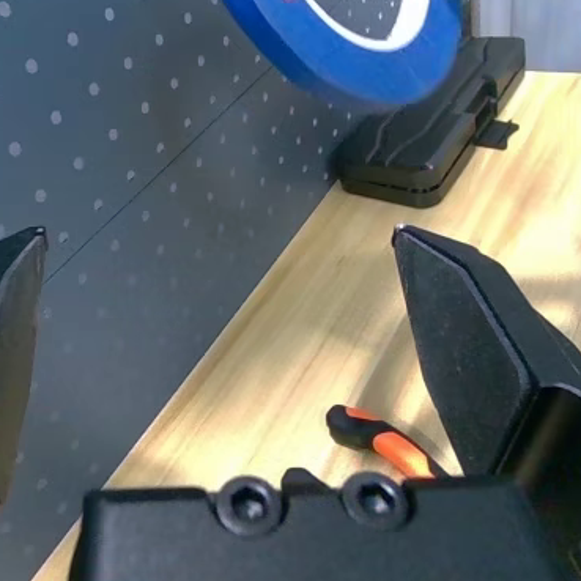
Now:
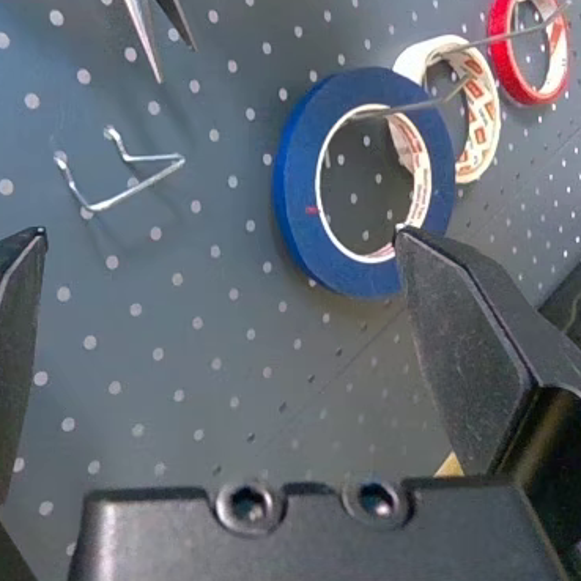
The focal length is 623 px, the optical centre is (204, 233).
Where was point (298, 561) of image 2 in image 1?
on the gripper
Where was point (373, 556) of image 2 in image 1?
on the gripper
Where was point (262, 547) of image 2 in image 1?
on the gripper
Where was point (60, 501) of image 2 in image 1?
out of view
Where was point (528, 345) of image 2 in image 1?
on the gripper
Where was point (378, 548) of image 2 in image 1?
on the gripper
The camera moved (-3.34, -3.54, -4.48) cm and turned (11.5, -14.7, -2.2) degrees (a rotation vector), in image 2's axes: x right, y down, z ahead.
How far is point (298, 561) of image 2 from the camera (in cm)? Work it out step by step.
Same point in image 1: it moves with the camera, so can't triangulate
Depth by eye ≈ 5.4 cm
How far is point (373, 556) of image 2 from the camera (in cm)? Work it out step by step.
Same point in image 1: it moves with the camera, so can't triangulate
Depth by eye ≈ 5.4 cm
